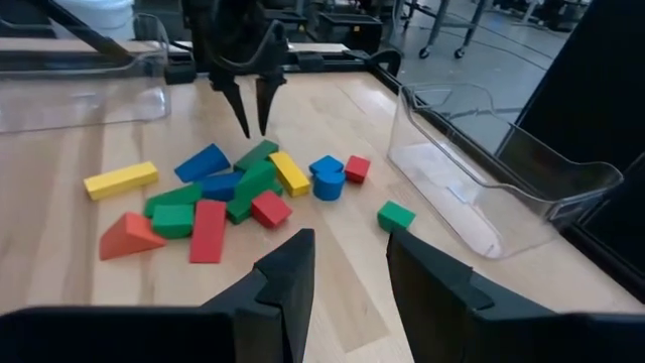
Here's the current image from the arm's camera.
(1) how far left-right is the green block at [173, 217] relative to the hand
Answer in inches. No need to be exact.
Solution: left by 7 inches
(2) how far left-right is the blue rectangular block at [209, 161] relative to the hand
Answer in inches. No need to be exact.
Solution: left by 6 inches
(3) how far left-right is the red block at [207, 242] relative to the hand
Answer in inches. No need to be exact.
Solution: left by 5 inches
(4) Quick check: fingertips to the blue rectangular block at [209, 161], along the approach axis, how far? Answer in inches. No need to be exact.
Solution: 12 inches
(5) how far forward along the approach axis is the red block at [207, 242] relative to the finger tips
Answer in inches. No need to be exact.
Solution: 8 inches
